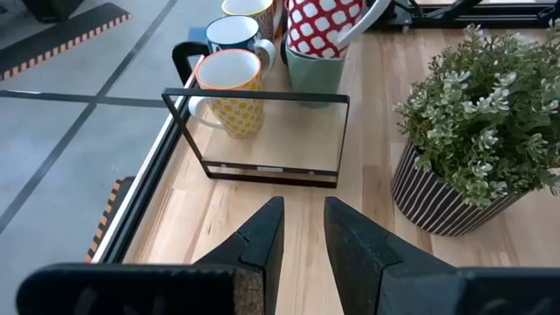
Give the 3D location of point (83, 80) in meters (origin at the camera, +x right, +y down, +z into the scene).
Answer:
(-1.518, -0.607, 2.145)

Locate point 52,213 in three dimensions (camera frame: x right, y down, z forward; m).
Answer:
(-1.204, 0.281, 1.467)

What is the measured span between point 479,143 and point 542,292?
0.794ft

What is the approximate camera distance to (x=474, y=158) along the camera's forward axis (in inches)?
9.65

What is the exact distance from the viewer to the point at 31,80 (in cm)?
220.4

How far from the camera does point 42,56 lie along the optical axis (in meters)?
2.42

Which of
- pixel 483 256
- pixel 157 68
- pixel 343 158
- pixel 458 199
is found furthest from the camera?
pixel 157 68

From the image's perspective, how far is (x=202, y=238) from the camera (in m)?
0.40

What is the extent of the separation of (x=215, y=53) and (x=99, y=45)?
2.69 metres

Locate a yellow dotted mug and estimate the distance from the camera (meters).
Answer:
[241, 115], 0.395 meters

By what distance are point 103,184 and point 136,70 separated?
103.6 centimetres

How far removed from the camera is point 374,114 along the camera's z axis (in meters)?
0.51

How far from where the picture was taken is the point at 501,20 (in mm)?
627

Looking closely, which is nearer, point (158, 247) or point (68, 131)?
point (158, 247)

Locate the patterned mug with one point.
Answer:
[323, 24]

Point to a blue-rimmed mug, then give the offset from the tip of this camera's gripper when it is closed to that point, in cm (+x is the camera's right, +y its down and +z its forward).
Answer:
(234, 35), offset (-8.3, -20.8, 31.9)

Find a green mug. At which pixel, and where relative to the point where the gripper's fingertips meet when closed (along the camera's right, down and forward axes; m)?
[312,67], offset (0.028, -0.133, 0.241)

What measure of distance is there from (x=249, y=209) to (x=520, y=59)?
1.132 ft

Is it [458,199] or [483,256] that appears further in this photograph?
[483,256]

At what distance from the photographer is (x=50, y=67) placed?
7.522ft

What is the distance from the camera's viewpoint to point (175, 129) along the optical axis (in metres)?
0.51
